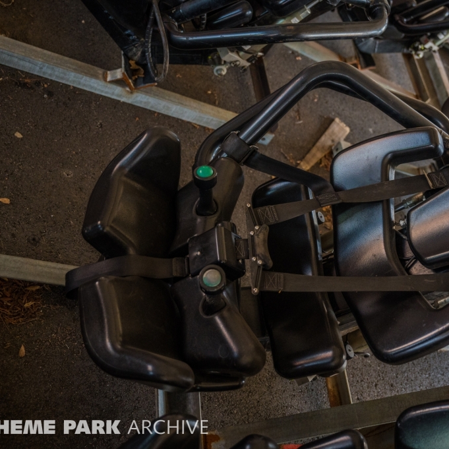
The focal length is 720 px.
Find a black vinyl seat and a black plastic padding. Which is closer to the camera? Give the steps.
Black vinyl seat: at (155, 306), depth ~ 130.8 cm
Black plastic padding: at (379, 256), depth ~ 144.4 cm
Depths: 130.8 < 144.4
Answer: black vinyl seat
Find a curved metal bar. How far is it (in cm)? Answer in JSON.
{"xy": [331, 84], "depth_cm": 156.6}
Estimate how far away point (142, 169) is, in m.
1.405
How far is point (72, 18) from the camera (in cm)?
204.5
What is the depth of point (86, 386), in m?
1.664
